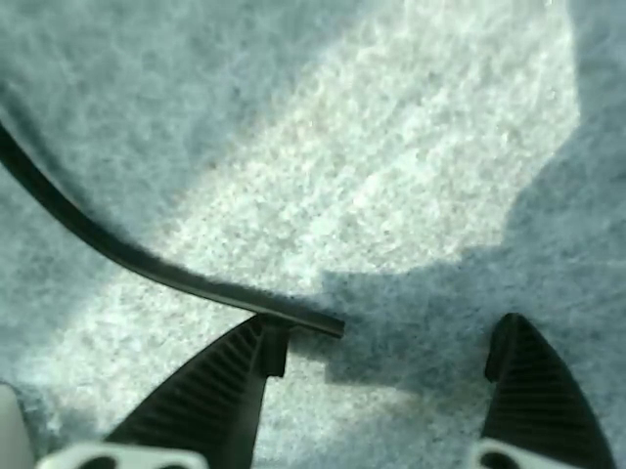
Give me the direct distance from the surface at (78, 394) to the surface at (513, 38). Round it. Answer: 0.14 metres.
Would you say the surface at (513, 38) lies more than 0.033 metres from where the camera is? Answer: Yes.
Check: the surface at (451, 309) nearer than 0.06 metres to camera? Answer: No.
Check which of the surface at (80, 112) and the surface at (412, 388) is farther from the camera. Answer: The surface at (412, 388).
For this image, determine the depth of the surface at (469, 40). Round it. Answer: 0.08 metres.
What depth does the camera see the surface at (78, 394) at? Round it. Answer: 0.12 metres.
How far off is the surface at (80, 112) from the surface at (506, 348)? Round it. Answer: 0.10 metres.
